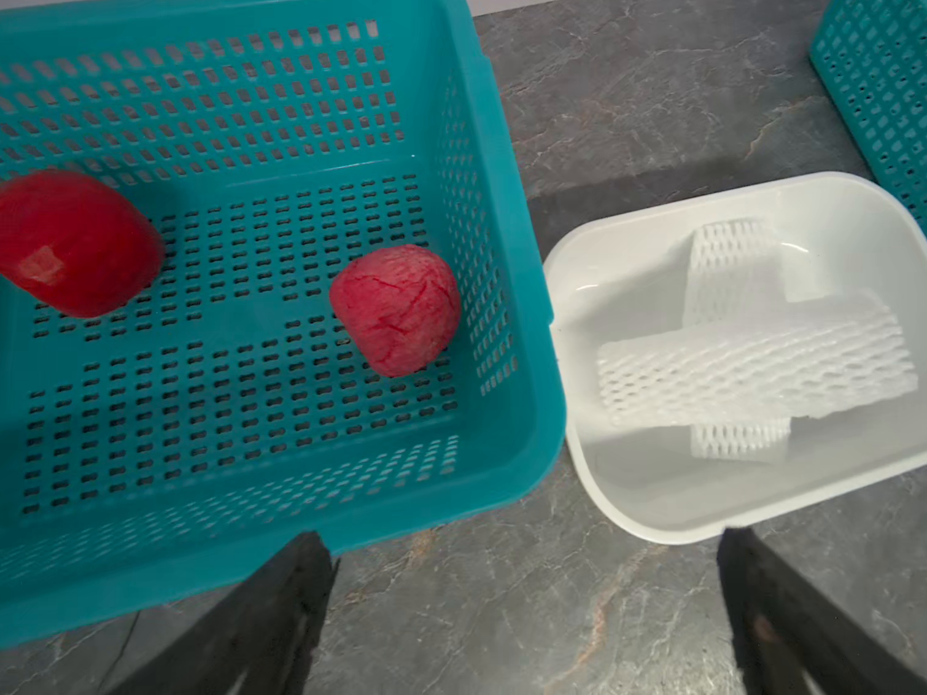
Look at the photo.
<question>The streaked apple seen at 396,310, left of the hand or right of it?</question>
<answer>Left, as far as I can tell.</answer>
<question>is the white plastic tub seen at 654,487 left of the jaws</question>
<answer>no</answer>
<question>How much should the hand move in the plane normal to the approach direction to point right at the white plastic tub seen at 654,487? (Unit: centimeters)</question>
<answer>You'd move 8.9 centimeters right and 11.9 centimeters down.</answer>
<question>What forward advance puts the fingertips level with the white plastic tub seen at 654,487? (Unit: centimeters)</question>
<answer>Around 12.8 centimeters to go.</answer>
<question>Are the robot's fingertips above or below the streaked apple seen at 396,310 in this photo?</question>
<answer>In the photo, the robot's fingertips are below the streaked apple seen at 396,310.</answer>
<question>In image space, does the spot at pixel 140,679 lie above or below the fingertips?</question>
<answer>In the image, the spot at pixel 140,679 is below the fingertips.</answer>
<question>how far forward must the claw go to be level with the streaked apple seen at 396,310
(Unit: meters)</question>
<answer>Around 0.134 meters forward.</answer>
